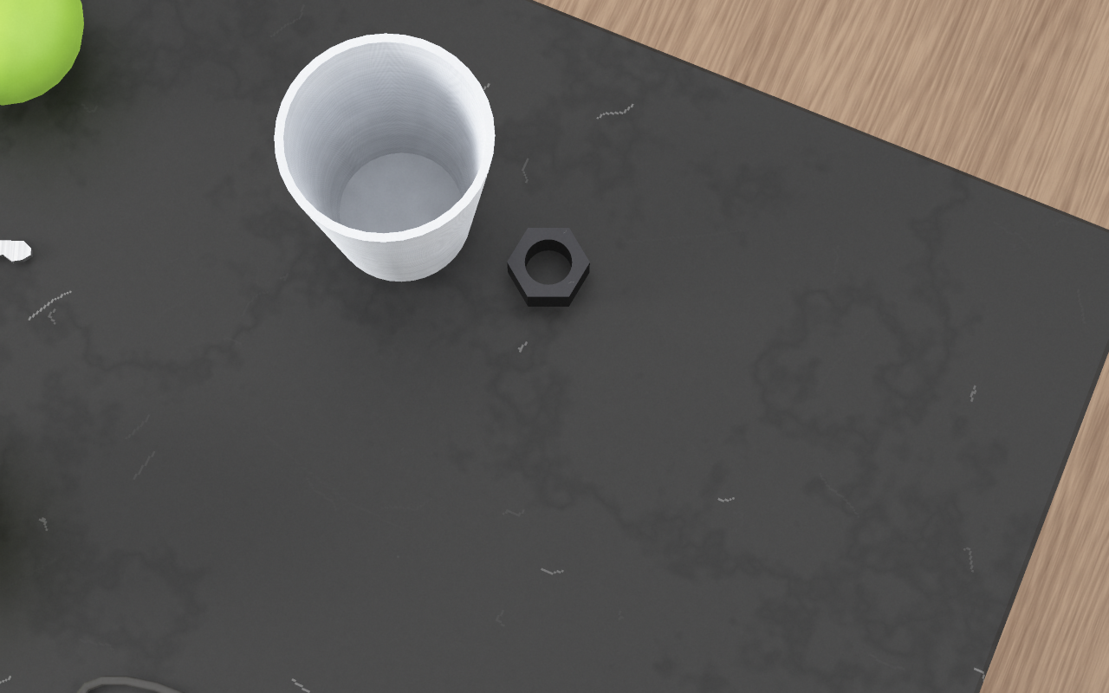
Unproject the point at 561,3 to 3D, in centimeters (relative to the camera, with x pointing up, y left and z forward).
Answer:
(25.1, -0.5, 165.7)

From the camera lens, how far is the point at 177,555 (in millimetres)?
796

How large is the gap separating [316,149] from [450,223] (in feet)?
0.226

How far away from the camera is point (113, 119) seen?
2.745 feet

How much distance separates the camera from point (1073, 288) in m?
0.820

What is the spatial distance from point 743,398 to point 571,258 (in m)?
0.079

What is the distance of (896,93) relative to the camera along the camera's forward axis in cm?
163.8

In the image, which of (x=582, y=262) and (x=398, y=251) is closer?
(x=398, y=251)

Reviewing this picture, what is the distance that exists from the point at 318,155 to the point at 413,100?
1.51 inches

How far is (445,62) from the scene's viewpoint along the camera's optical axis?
2.473ft

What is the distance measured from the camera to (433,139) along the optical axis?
2.664 feet

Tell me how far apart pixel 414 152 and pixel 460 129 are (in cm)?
4.5

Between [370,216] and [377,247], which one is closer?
[377,247]

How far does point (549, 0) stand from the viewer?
5.437 feet

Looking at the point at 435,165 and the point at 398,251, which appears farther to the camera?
the point at 435,165

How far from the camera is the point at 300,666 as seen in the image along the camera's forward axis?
78.6 cm

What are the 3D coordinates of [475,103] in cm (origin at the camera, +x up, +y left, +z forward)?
(8.1, 2.6, 75.4)
